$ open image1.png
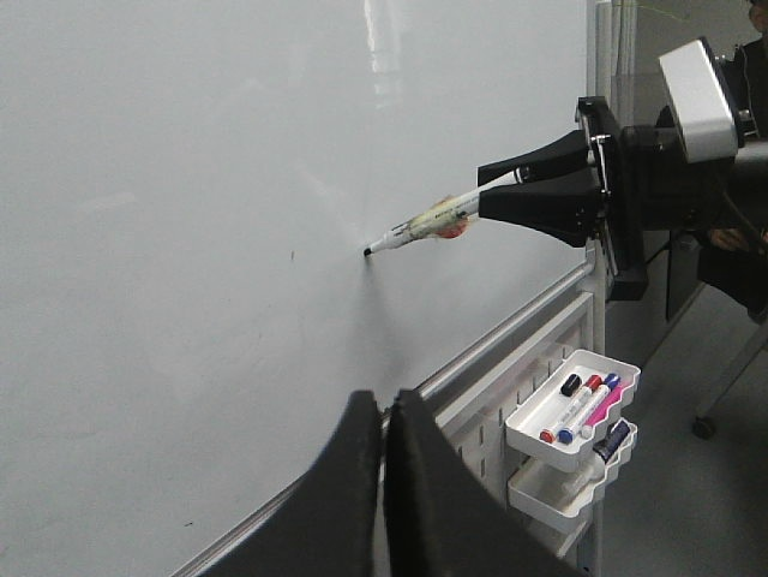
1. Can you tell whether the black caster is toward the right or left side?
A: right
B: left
A
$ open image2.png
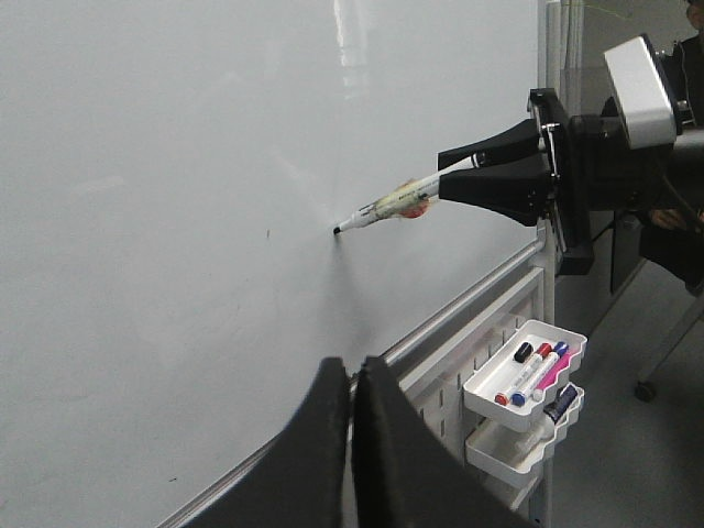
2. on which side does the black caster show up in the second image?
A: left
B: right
B
